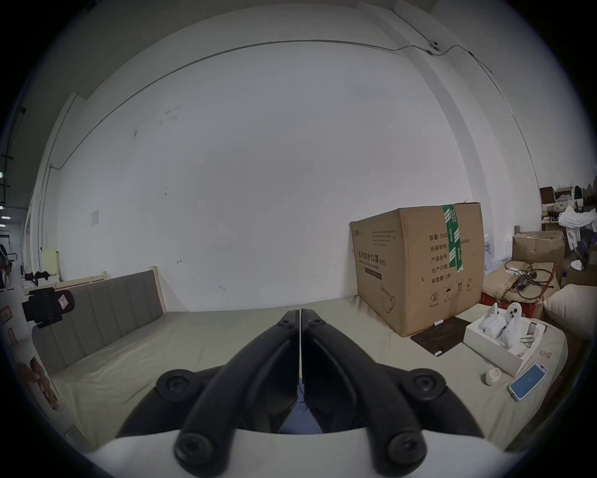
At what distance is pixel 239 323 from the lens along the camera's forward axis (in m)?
0.882

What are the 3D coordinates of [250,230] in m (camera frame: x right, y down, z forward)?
(-0.315, -0.058, 1.126)

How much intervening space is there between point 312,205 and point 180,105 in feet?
5.335

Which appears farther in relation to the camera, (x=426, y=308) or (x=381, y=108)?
(x=381, y=108)

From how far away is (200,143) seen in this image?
3.672 ft

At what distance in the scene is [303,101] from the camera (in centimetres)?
113.5

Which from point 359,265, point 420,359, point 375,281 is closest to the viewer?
point 420,359

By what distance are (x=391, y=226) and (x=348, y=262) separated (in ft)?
1.891

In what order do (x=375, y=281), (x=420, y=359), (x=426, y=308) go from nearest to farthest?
(x=420, y=359) → (x=426, y=308) → (x=375, y=281)

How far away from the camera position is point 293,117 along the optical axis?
1.135 metres

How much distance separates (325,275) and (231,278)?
0.627 m

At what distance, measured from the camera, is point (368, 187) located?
114.2cm

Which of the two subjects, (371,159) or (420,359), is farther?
(371,159)

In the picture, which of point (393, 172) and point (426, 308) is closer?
point (426, 308)

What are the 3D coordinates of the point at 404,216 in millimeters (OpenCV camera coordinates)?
(364, -79, 535)

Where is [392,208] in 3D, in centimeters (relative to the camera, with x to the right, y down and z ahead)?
(68.2, -22.3, 114.6)

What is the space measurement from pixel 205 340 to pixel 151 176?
1.371m

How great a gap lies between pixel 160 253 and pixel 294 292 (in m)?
1.086

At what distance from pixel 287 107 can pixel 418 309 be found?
152.8 cm

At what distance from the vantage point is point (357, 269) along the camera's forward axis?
3.623 feet

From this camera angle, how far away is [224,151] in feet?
3.685

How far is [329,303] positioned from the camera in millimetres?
1051

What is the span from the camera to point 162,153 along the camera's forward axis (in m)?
1.110
